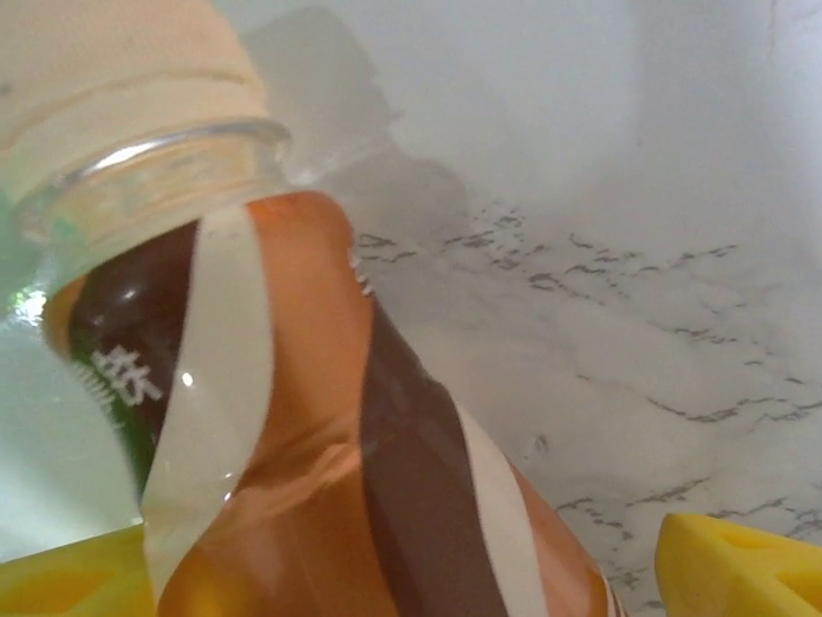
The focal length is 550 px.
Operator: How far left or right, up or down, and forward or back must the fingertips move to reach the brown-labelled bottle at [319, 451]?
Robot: Left by 13 millimetres / up by 36 millimetres / back by 23 millimetres
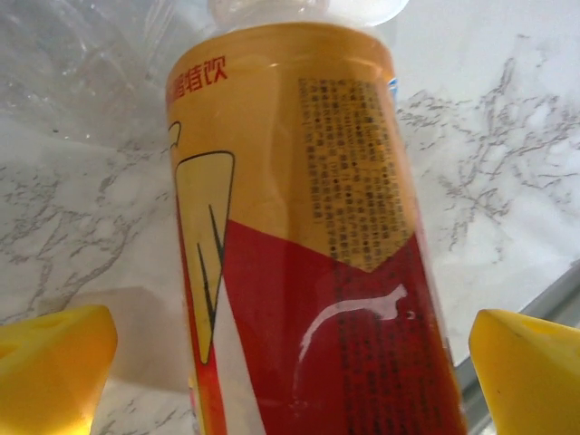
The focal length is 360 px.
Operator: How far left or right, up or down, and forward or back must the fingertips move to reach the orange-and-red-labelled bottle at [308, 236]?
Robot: Right by 3 millimetres / up by 40 millimetres / back by 17 millimetres
